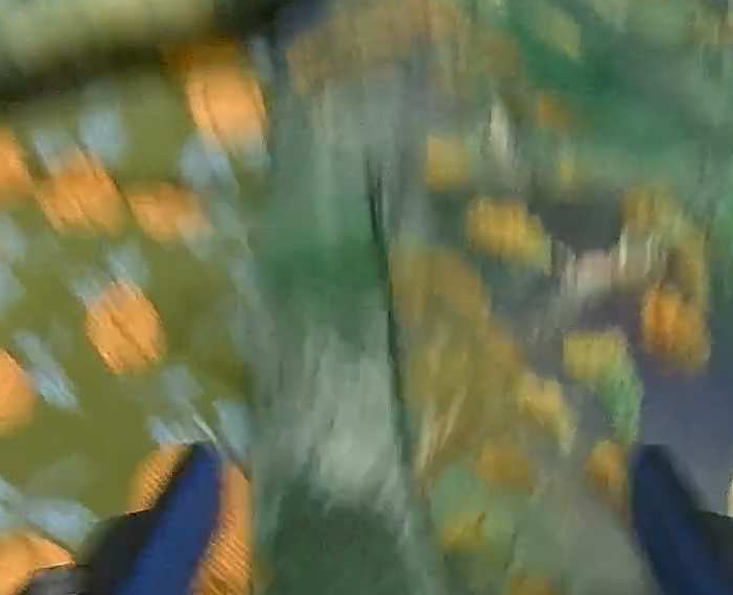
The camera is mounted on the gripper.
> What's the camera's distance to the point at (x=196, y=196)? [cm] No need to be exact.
23
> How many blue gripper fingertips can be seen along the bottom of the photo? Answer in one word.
Two
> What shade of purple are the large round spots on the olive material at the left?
They're orange, not purple.
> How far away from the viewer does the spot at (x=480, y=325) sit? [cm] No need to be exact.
18
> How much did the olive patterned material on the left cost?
The photo can't show what it cost, so I can't tell.
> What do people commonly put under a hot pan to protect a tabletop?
A trivet or heatproof mat
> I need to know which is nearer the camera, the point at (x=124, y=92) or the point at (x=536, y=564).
point at (x=536, y=564)
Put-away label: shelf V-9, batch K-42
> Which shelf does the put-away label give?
The label gives shelf V-9.
